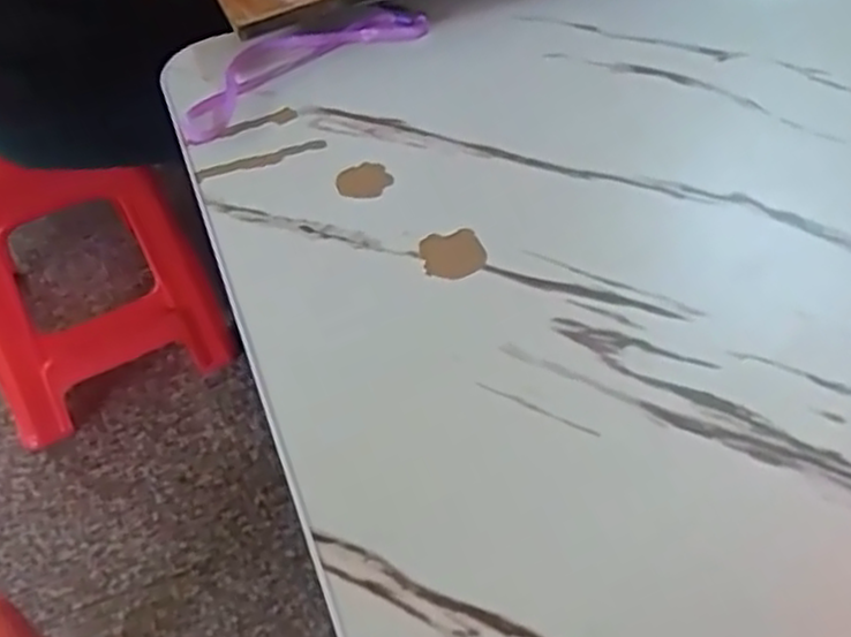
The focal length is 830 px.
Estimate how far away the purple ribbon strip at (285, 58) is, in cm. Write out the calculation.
Opposite edges: (181, 134), (423, 14)
Real size ≈ 23.4 cm
Size in the image = √((423 - 181)² + (134 - 14)²) = 270 px
Depth = focal length × real size / size in the image = 830 × 23.4 / 270 = 71.9 cm
